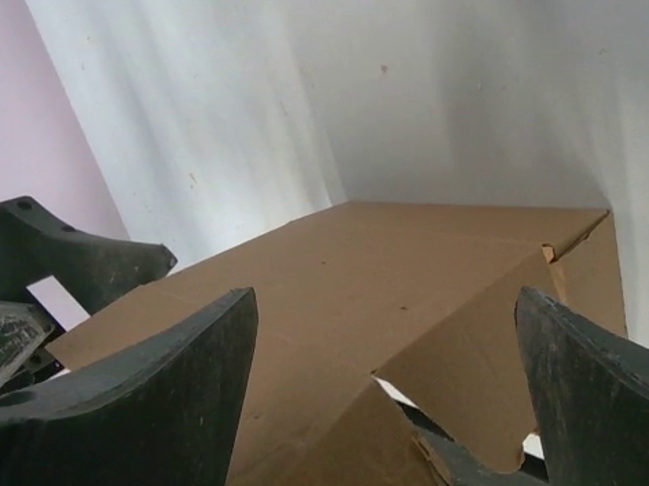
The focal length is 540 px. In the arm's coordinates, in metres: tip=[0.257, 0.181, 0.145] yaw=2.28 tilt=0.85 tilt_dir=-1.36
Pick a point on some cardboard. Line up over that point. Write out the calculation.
Cardboard: at (393, 293)
Going straight down, the gripper lands at: (607, 158)
Error right in the picture ≈ -0.031 m
Error up in the picture ≈ -0.035 m
Picture right, in the arm's axes = (cos(yaw), sin(yaw)) = (cos(2.28), sin(2.28)) = (-0.651, 0.759)
Picture up, in the arm's axes = (-sin(yaw), cos(yaw)) = (-0.759, -0.651)
Move = error right · picture right + error up · picture up = -0.031 · (-0.651, 0.759) + (-0.035) · (-0.759, -0.651) = (0.047, -0.001) m
Goal = tip + move = (0.257, 0.181) + (0.047, -0.001) = (0.304, 0.180) m
Distance to move = √(0.047² + (-0.001)²) = 0.047 m
Already lined up (within 0.02 m)? 0.047 ≥ 0.02, so no
